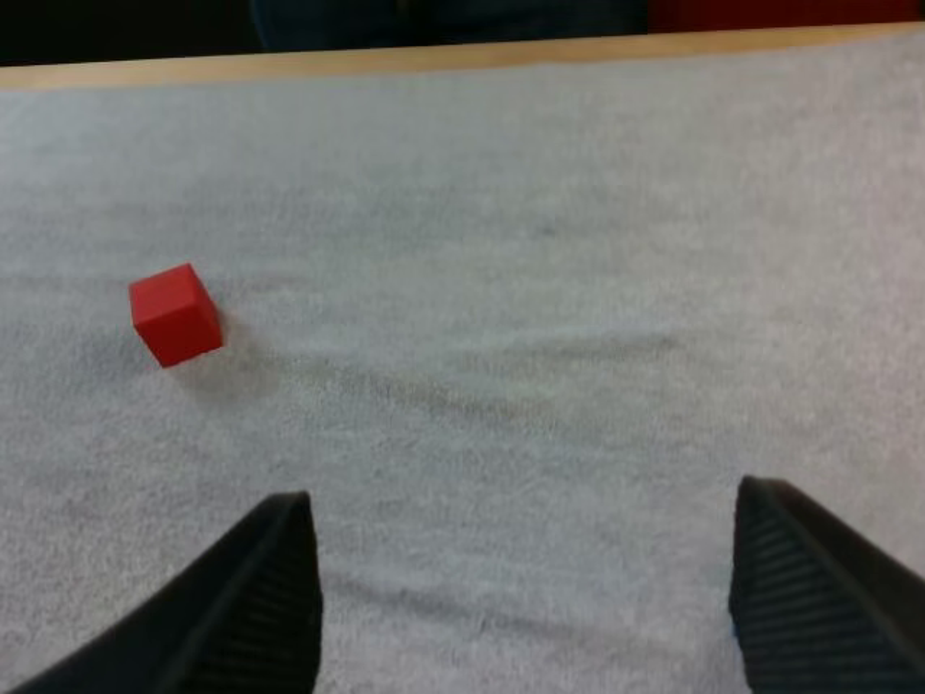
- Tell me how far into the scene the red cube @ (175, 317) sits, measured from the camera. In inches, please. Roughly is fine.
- 20in
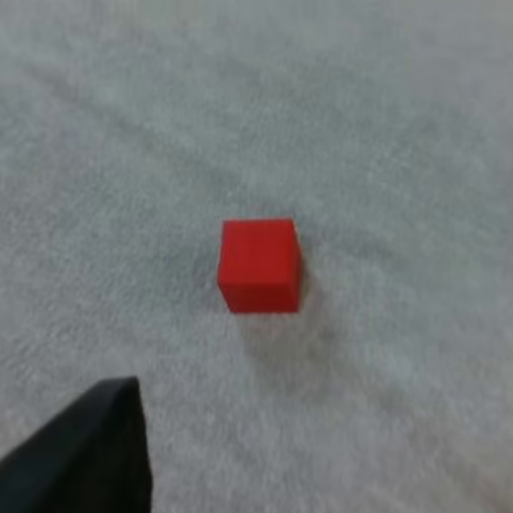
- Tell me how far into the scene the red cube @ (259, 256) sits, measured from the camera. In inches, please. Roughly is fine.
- 17in
